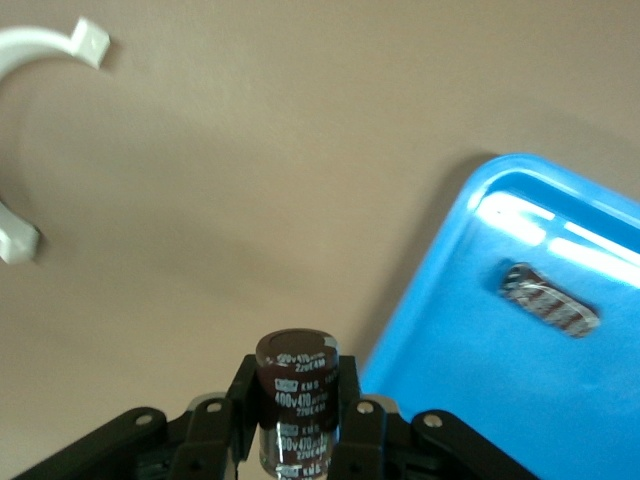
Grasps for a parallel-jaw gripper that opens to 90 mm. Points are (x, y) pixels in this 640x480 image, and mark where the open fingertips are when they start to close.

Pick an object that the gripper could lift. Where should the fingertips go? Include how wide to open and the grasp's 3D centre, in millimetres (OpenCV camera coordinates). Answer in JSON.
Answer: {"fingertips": [[521, 322], [560, 271]], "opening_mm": 47, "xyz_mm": [164, 40, 290]}

